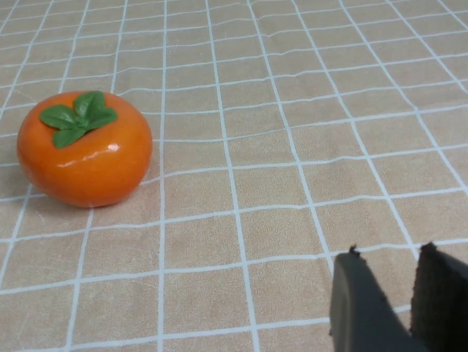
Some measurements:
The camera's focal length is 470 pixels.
The persimmon at pixel x=85, y=154 is roughly 8.3 centimeters across.
Looking through the camera, the persimmon at pixel x=85, y=154 is about 28.1 centimeters away.
